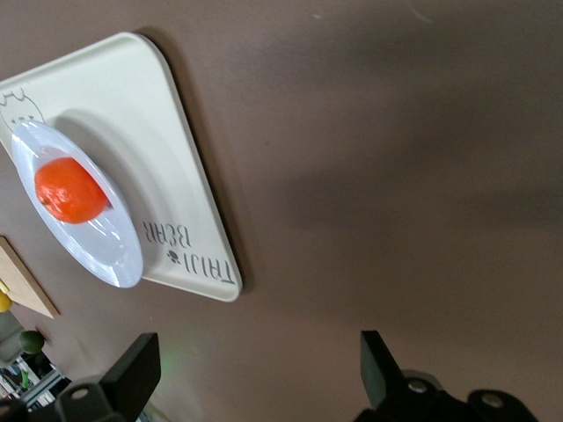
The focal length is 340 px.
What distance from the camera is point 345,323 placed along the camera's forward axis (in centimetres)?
30.4

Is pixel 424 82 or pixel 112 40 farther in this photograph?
pixel 112 40

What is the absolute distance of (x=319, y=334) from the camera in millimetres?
332

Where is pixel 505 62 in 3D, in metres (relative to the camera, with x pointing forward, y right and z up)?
(0.156, 0.103, 0.069)

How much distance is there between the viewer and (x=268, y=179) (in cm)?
26.9

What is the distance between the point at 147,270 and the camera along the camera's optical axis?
45.3 cm

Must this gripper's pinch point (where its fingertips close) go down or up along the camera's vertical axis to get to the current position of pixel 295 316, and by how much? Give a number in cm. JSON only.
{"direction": "down", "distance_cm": 4.3}

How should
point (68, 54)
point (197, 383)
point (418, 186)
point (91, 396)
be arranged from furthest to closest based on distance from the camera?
point (197, 383)
point (68, 54)
point (418, 186)
point (91, 396)

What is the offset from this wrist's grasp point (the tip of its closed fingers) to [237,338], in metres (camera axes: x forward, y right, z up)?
(0.263, -0.048, -0.099)

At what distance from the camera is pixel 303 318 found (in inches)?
13.16

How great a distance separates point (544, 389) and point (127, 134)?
1.309 feet

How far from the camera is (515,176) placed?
6.96 inches

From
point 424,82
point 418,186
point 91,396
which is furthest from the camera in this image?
point 418,186

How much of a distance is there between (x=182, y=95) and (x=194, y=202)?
101 mm

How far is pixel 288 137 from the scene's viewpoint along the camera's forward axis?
23.9 cm

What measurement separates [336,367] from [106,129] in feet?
1.111

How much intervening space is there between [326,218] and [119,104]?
8.76 inches

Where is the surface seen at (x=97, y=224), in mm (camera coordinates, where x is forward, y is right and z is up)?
(459, -253, -17)

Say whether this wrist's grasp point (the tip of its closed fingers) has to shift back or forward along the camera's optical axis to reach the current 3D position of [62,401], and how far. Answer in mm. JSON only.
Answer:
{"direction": "back", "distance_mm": 64}

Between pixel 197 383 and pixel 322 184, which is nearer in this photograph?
pixel 322 184

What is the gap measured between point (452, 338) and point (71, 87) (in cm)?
41.6

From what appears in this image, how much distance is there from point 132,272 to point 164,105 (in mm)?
220

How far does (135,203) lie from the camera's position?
0.389 metres

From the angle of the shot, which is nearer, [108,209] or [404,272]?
[404,272]

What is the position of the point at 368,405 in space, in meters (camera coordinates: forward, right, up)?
(0.347, 0.087, -0.199)

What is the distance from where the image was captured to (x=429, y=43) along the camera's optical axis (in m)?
0.168

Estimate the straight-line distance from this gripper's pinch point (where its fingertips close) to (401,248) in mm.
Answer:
122
